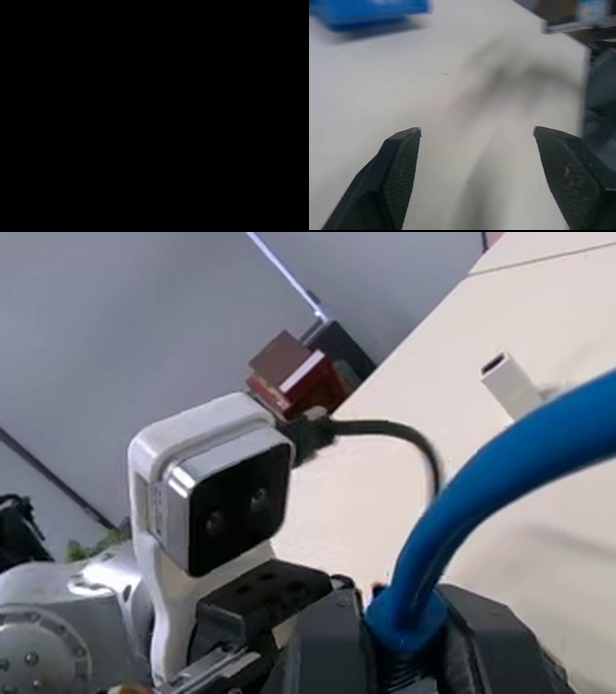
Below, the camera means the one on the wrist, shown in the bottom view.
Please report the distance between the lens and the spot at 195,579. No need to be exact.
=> approximately 23 centimetres
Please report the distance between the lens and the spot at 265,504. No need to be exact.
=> approximately 23 centimetres
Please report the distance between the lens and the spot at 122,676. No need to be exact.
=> approximately 28 centimetres
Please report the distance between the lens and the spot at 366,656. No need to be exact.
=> approximately 7 centimetres
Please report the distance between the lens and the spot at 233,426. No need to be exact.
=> approximately 22 centimetres
